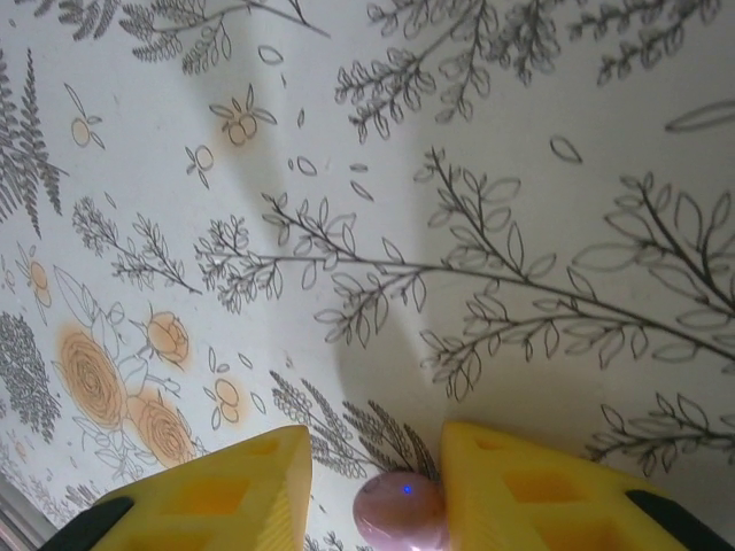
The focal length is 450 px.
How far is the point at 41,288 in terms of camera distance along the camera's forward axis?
6.60 inches

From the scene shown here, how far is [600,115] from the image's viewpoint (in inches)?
2.59

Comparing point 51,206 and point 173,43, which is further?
point 51,206

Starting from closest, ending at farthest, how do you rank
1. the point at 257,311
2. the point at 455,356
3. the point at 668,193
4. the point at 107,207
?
the point at 668,193 < the point at 455,356 < the point at 257,311 < the point at 107,207

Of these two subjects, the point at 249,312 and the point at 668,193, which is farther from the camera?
the point at 249,312

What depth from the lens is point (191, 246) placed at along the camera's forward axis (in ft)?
0.39

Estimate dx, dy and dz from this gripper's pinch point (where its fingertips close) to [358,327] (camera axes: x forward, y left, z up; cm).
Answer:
(0.4, 0.4, 2.4)

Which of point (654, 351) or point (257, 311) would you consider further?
point (257, 311)

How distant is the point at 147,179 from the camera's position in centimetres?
12.1

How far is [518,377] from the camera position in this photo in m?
0.08

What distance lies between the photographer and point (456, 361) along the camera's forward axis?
0.09 meters

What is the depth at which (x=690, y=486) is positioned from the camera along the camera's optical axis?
7.2 centimetres

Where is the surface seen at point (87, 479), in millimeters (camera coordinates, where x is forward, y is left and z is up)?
(190, 121, -88)

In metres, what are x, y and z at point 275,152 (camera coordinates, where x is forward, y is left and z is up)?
(0.097, 0.021, 0.027)

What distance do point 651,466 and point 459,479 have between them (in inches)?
1.26

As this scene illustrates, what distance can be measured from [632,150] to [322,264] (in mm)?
61

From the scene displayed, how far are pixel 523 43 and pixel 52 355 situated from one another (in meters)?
0.20

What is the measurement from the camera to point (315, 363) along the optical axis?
0.11 m

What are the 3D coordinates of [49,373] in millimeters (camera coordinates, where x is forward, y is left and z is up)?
(183, 132, -41)

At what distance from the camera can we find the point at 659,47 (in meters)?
0.06

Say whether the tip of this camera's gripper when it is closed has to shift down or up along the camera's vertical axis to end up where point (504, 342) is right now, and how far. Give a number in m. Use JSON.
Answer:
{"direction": "up", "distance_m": 0.023}

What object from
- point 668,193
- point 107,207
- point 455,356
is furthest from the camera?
point 107,207

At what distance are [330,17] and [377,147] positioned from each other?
0.084ft

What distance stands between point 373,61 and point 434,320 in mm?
50

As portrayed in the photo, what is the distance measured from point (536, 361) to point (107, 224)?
127mm

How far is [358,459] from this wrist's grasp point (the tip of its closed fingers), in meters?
0.02

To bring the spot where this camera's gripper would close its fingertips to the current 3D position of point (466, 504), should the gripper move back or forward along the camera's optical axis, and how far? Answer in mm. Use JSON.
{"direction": "back", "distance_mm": 23}
